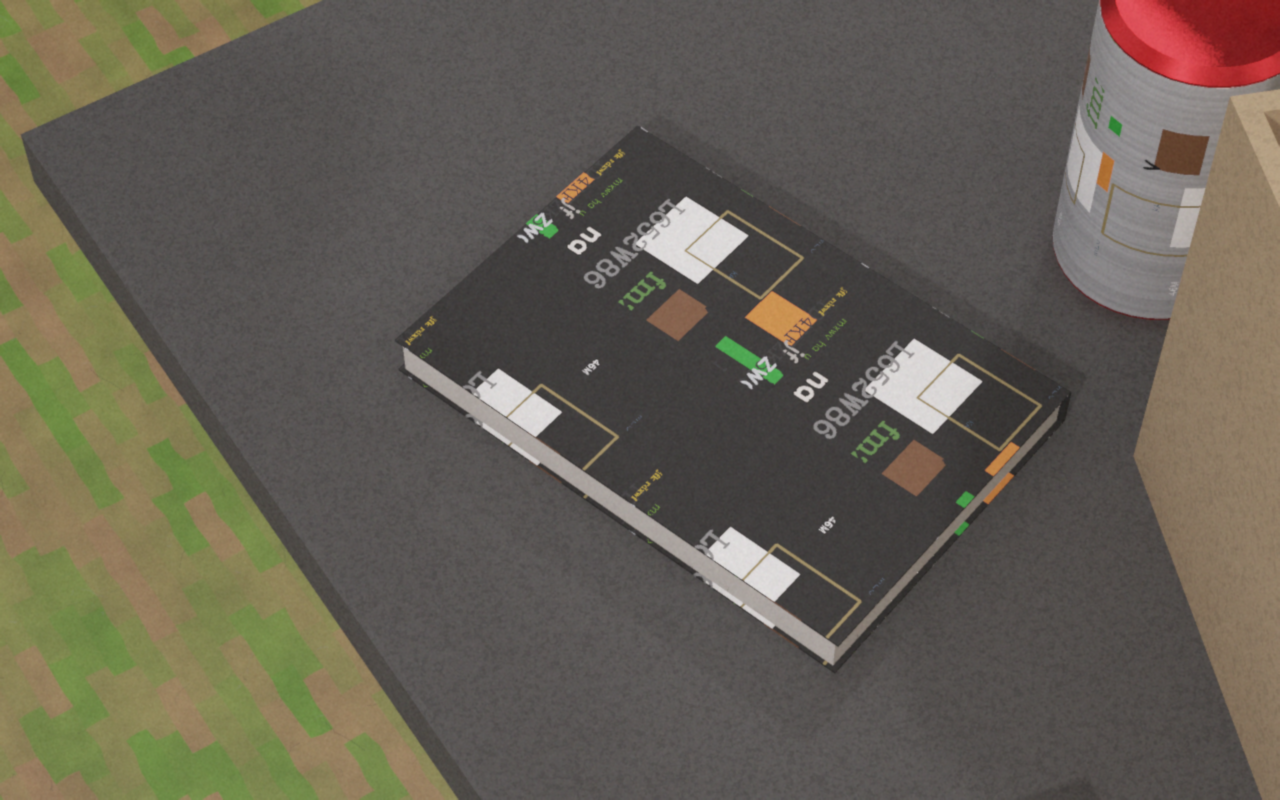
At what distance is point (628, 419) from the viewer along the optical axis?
2.693ft

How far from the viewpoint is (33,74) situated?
2.18 m

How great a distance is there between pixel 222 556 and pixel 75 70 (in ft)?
1.73

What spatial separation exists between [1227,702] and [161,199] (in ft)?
1.33

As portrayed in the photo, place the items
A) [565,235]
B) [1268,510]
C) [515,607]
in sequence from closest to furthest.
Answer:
[1268,510], [515,607], [565,235]

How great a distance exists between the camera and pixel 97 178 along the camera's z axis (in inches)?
35.64

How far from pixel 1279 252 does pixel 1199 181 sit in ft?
0.43

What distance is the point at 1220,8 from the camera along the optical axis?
78.4cm

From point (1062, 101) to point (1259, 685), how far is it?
0.876ft

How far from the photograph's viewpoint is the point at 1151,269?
33.12 inches

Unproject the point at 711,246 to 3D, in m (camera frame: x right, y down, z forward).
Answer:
(0.024, -0.052, 0.865)

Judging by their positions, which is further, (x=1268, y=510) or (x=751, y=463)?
(x=751, y=463)

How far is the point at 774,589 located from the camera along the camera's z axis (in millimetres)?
782

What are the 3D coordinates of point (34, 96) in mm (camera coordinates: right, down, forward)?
(-515, -258, 2161)

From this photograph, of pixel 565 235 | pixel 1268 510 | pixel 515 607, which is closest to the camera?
pixel 1268 510

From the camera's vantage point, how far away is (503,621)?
31.30 inches

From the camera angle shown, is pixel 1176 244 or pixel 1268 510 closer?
pixel 1268 510

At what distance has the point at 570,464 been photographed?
81.6 centimetres

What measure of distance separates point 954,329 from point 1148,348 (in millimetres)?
70

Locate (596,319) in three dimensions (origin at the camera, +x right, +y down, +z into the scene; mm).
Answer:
(-14, -27, 846)

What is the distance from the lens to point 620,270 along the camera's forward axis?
2.816ft

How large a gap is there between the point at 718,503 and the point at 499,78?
0.21m
